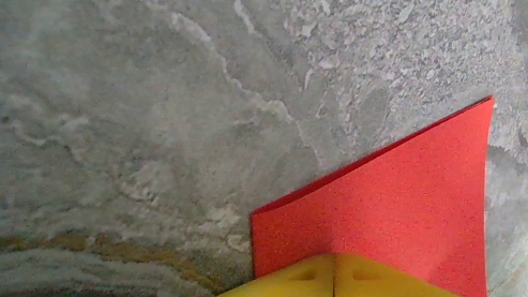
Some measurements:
State the lateral offset of the paper at pixel column 406, row 204 with respect to the gripper tips. Tell me briefly.
2.0 centimetres right, roughly.
Find the distance between the paper at pixel column 406, row 204 and the camera. Answer in a sentence.
That's 11.3 centimetres.
